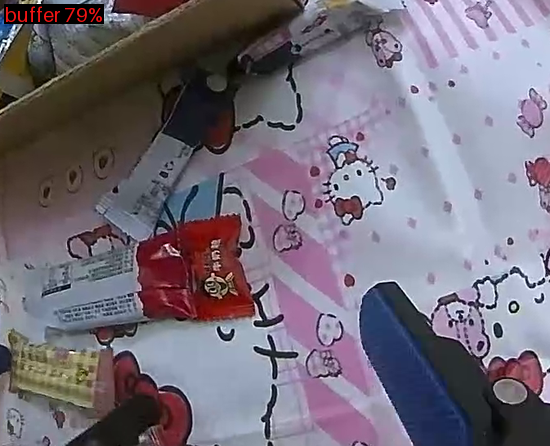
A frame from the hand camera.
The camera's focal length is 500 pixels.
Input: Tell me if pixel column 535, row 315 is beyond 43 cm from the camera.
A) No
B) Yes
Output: A) No
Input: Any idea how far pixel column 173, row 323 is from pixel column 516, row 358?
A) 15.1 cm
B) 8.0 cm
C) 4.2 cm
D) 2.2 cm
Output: A) 15.1 cm
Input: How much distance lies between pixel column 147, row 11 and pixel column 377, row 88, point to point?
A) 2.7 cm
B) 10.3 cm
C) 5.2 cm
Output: B) 10.3 cm
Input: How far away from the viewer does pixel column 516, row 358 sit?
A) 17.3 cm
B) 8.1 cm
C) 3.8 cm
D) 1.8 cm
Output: A) 17.3 cm
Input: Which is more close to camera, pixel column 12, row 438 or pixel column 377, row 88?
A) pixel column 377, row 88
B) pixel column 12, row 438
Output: A) pixel column 377, row 88
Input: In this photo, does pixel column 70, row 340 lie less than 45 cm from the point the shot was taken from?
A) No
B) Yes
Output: B) Yes
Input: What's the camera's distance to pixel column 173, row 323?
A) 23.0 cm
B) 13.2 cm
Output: A) 23.0 cm
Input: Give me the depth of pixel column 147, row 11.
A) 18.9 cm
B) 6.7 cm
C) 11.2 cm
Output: A) 18.9 cm
